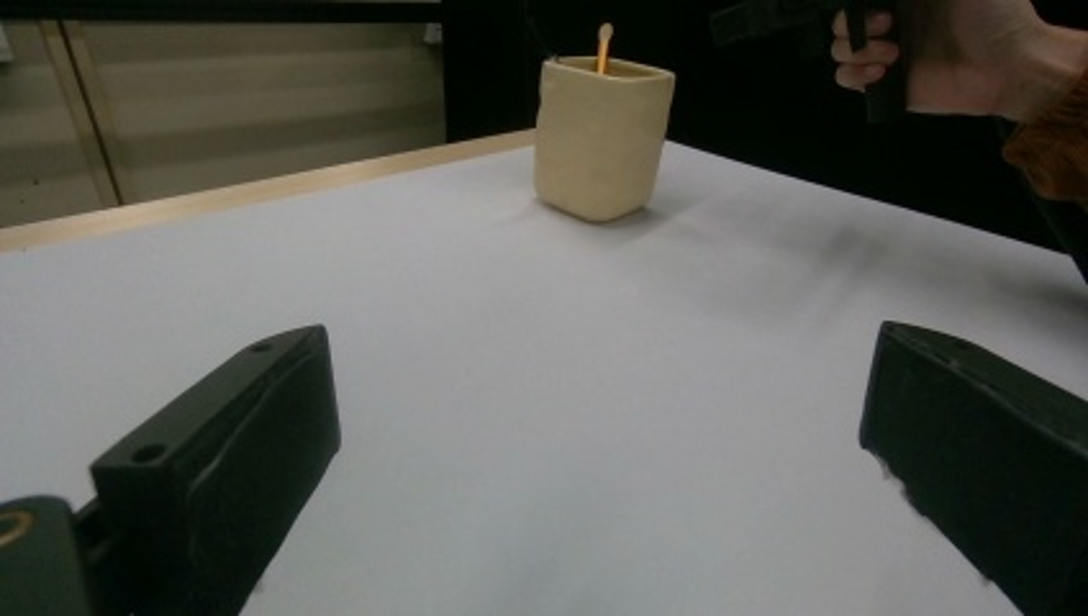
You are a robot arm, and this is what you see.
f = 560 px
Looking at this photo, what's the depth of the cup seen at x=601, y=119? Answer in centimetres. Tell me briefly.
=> The cup seen at x=601, y=119 lies at roughly 39 cm from the camera.
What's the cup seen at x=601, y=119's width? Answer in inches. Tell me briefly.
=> The real width of the cup seen at x=601, y=119 is roughly 4 in.
